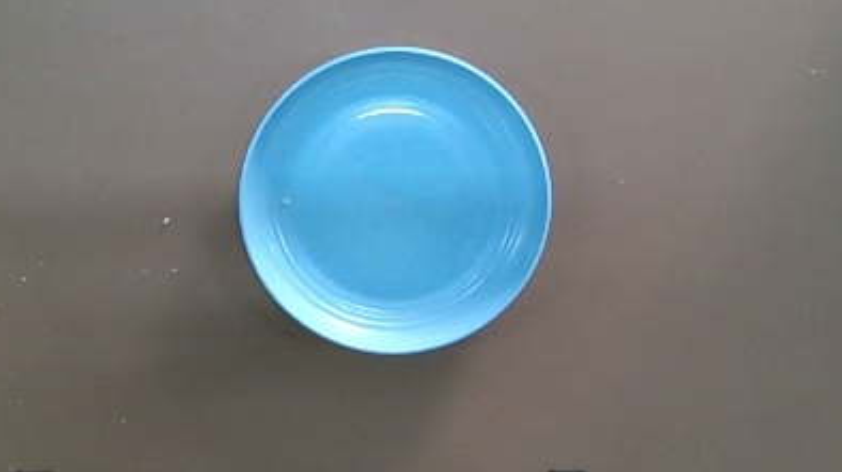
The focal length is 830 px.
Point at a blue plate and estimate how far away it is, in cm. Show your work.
Pixel: (394, 199)
Opposite edges: (238, 200), (552, 200)
Apparent span = 552 - 238 = 314 px
Real span ≈ 20.0 cm
Distance = focal length · real span / apparent span = 830 · 20.0 / 314 = 52.9 cm
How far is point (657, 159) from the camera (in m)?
0.56
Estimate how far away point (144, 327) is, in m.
0.56
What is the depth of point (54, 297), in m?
0.55
